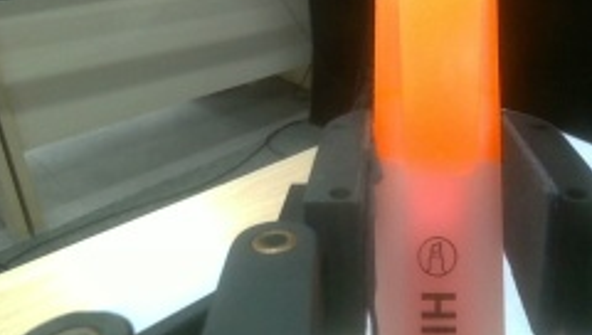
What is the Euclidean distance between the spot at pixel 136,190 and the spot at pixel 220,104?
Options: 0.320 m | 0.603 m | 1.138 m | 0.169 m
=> 0.603 m
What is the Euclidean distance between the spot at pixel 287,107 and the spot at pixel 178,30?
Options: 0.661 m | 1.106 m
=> 0.661 m
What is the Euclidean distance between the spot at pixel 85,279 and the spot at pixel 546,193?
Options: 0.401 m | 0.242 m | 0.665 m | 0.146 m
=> 0.401 m
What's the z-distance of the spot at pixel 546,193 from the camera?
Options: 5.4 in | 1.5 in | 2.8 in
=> 2.8 in
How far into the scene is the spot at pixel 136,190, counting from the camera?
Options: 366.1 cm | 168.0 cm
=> 168.0 cm
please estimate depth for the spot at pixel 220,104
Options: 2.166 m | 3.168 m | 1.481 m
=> 2.166 m
